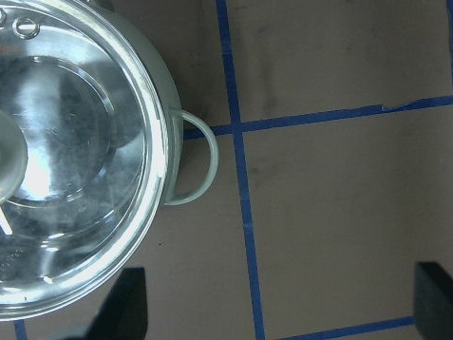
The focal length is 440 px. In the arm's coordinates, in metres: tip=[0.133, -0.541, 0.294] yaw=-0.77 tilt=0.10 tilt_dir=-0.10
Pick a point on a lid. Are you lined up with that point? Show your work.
Lid: pixel (81, 122)
Where the gripper would land: (234, 160)
Offset right in the image ≈ -0.127 m
Offset up in the image ≈ 0.047 m
Image right, in the arm's axes = (cos(yaw), sin(yaw)) = (cos(-0.77), sin(-0.77)) = (0.718, -0.696)
Image up, in the arm's axes = (-sin(yaw), cos(yaw)) = (0.696, 0.718)
Move = offset right · image right + offset up · image up = -0.127 · (0.718, -0.696) + 0.047 · (0.696, 0.718) = (-0.058, 0.122) m
Goal = tip + move = (0.133, -0.541) + (-0.058, 0.122) = (0.075, -0.419) m
Length of the move = √((-0.058)² + 0.122²) = 0.135 m
Lined up (within 0.02 m)? 0.135 ≥ 0.02, so no
